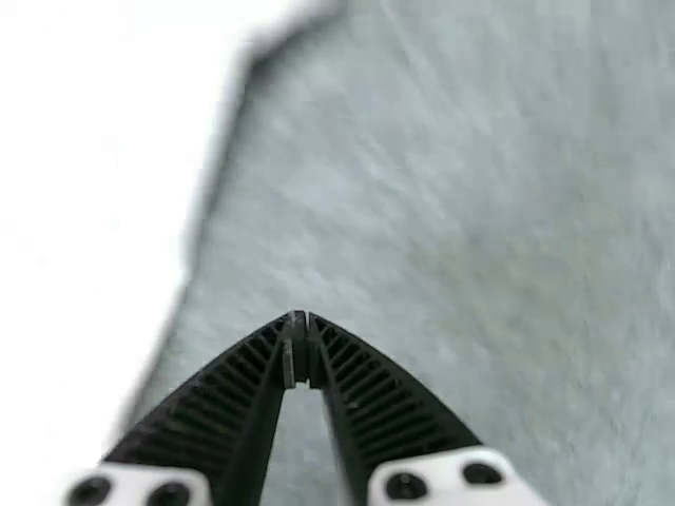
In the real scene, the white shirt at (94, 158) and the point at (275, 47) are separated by 8.1 centimeters, point to point.
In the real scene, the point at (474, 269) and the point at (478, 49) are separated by 9.2 centimeters, point to point.
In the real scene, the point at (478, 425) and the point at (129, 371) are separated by 16.1 centimeters, point to point.
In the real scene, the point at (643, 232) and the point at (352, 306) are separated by 13.7 centimeters, point to point.
